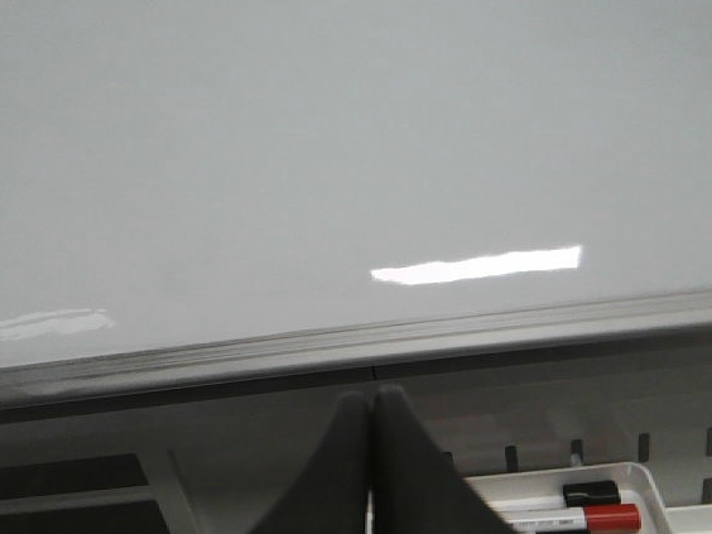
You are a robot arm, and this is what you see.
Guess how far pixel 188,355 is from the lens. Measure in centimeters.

Around 32.0 cm

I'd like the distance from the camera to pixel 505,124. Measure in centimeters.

Around 30.5 cm

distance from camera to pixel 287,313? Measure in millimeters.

Around 316 mm

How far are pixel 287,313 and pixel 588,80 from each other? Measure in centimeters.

Around 18.8 cm

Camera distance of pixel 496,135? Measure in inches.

Around 12.0 in

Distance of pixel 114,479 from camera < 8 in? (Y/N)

N

